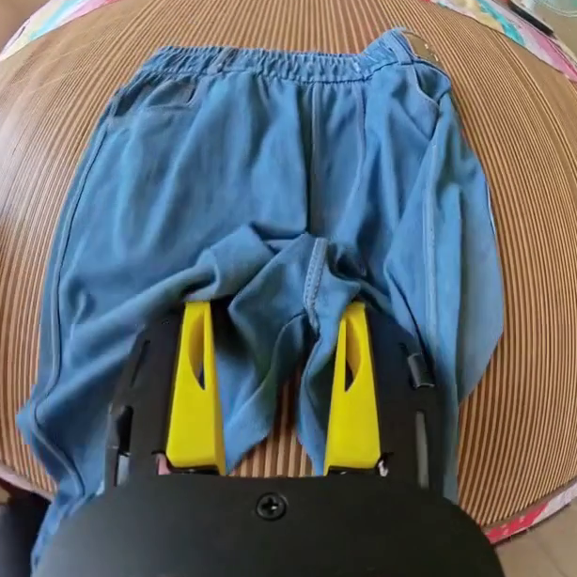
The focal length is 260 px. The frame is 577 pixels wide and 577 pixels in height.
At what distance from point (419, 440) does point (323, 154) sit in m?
0.170

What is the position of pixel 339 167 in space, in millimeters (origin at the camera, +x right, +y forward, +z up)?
(35, 165, 80)

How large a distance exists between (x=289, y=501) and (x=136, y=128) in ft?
0.796

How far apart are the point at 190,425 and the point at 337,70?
275 mm

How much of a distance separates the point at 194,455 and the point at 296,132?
0.187m

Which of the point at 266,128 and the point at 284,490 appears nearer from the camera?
the point at 284,490

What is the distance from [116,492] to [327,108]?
241 millimetres

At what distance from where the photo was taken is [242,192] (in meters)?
0.157

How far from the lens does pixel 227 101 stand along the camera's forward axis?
169 mm

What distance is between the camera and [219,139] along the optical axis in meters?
0.164

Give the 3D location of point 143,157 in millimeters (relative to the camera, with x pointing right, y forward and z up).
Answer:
(-102, 159, 96)

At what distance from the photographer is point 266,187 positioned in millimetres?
157

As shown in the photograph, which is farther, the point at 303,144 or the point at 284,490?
the point at 303,144

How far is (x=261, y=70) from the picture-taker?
0.603ft

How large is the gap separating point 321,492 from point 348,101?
0.239 metres

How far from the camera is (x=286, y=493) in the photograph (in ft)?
0.144

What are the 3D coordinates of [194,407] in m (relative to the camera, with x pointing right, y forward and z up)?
(-0.027, 0.068, -0.034)

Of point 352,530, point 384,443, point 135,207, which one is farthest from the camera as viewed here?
point 135,207

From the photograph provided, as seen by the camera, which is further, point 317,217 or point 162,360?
point 317,217

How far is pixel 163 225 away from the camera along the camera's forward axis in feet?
0.483

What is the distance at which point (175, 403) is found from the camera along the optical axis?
0.223ft

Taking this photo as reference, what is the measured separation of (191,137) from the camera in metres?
0.163

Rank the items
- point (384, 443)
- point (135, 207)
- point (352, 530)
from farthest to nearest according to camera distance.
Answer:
1. point (135, 207)
2. point (384, 443)
3. point (352, 530)
